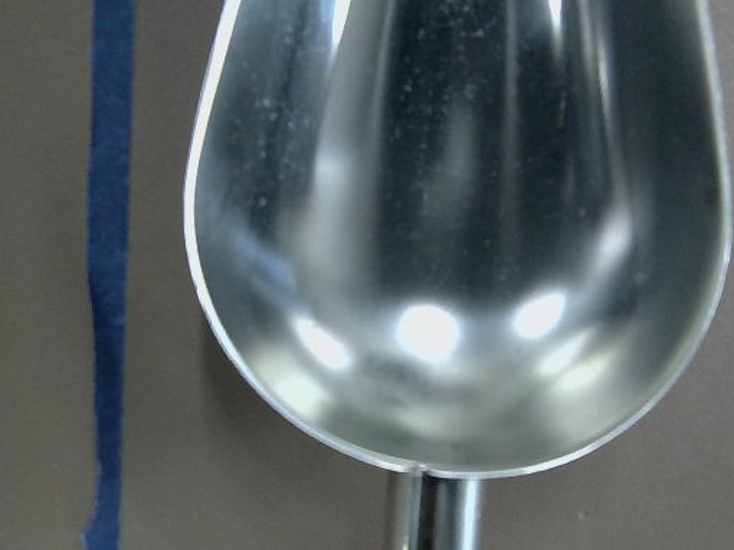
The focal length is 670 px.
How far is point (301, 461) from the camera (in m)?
0.17
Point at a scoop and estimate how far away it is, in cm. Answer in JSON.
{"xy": [456, 205], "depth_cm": 14.9}
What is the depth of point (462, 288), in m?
0.15
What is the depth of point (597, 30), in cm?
14.3
